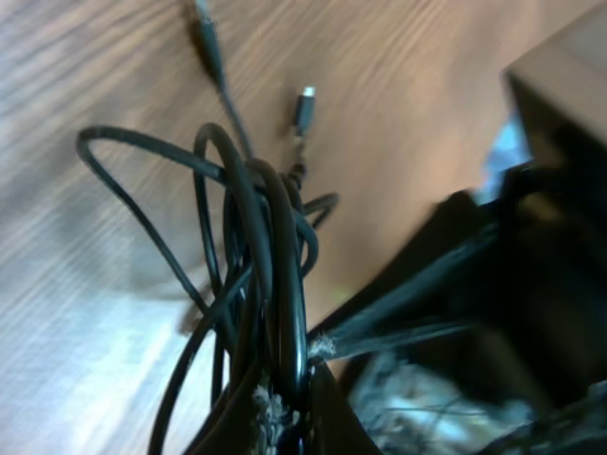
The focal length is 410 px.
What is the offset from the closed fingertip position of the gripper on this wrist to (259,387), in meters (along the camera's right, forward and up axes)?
(-0.005, -0.022, 0.005)

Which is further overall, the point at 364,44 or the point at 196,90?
the point at 364,44

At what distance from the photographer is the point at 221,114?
9.71 inches

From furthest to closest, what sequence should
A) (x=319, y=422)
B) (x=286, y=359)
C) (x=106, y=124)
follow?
(x=106, y=124) → (x=286, y=359) → (x=319, y=422)

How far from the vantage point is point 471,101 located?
50.8 centimetres

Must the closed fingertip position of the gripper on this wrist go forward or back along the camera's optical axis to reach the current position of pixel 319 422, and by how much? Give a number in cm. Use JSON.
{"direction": "back", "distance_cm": 3.3}

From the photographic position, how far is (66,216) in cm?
19.3

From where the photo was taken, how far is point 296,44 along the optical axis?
28.0 centimetres

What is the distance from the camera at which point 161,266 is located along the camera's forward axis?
0.772 ft

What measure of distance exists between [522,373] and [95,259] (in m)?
0.196

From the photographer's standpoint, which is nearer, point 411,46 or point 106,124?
point 106,124

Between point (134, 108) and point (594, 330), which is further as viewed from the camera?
point (134, 108)

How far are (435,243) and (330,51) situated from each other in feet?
0.719

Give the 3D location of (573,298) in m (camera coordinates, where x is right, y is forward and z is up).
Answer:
(0.074, 0.112, -0.020)

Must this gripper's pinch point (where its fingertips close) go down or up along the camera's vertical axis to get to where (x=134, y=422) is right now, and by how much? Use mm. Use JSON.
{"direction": "down", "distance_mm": 82}

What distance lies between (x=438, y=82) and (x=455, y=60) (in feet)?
0.150

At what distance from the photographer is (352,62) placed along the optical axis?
0.327 m

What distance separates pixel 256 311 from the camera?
9.6 centimetres

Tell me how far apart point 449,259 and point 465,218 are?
0.015m

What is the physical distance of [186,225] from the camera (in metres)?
0.243

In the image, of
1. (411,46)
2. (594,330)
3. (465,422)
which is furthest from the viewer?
(411,46)

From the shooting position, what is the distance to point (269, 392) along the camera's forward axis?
0.073 meters

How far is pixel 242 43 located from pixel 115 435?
9.56 inches

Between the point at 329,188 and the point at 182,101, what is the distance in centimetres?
14.5

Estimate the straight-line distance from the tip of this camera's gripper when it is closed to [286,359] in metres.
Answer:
0.015

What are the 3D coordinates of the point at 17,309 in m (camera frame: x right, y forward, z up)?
(-0.131, 0.184, -0.037)

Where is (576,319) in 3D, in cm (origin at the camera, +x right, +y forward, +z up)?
(7.6, 11.5, -2.6)
